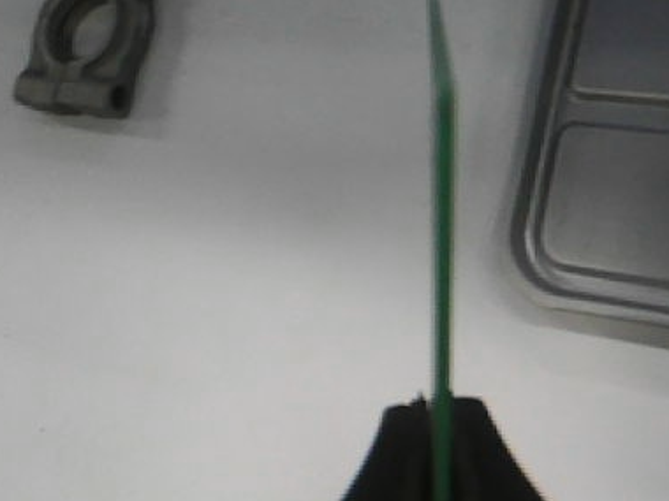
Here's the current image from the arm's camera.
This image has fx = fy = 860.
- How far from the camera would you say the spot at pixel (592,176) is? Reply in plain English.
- That's 217mm.
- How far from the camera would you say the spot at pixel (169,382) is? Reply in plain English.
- That's 265mm.
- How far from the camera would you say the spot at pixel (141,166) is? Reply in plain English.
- That's 282mm.
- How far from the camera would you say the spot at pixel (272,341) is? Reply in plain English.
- That's 252mm.
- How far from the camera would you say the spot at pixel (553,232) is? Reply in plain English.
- That's 219mm.
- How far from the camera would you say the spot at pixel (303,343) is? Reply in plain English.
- That's 248mm.
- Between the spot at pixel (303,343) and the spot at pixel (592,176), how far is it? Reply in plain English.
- Around 93mm.
